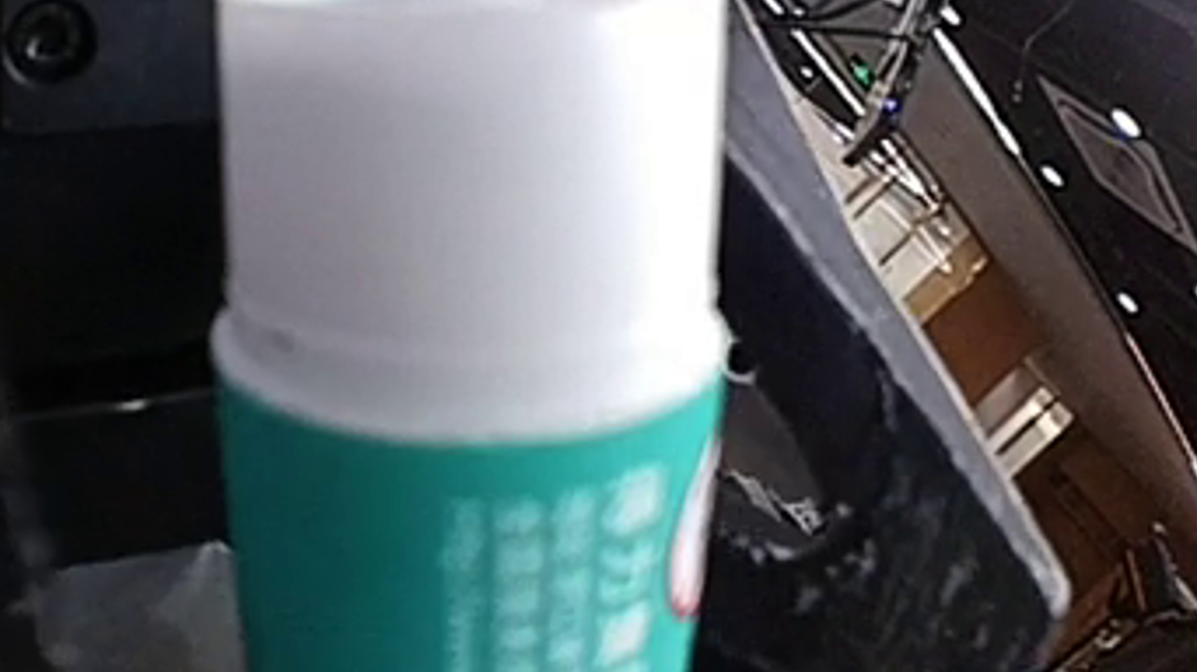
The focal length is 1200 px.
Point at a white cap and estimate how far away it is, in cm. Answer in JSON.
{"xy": [474, 138], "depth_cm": 4.1}
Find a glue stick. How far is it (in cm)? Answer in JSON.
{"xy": [467, 341], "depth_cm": 4.3}
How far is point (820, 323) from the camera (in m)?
0.09
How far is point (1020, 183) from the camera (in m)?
5.87
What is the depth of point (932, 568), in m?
0.09
